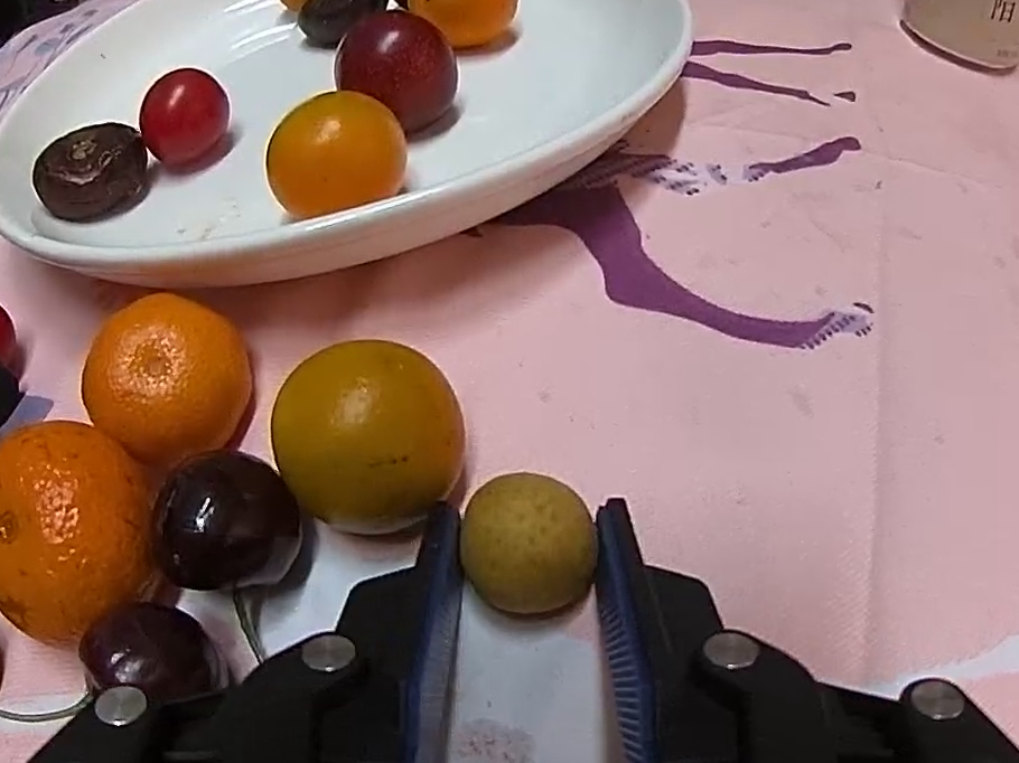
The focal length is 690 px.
Question: how wide would u say the small tan longan at [526, 539] is
Tell me briefly.
Answer: The small tan longan at [526, 539] measures 2.3 cm across.

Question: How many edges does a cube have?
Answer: Twelve edges

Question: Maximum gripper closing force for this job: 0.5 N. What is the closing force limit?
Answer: The closing force limit is 0.5 N.

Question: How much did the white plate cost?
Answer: The photo can't show what the plate cost, so I can't tell.

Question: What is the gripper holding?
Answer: A small, round, tan fruit that looks like a longan is between its jaws.

Question: From the camera, how far is the small tan longan at [526, 539]? Use a full sentence.
Answer: In this image, the depth of the small tan longan at [526, 539] is roughly 11.0 cm.

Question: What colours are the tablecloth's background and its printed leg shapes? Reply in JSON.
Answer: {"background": "pink", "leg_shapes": "purple"}

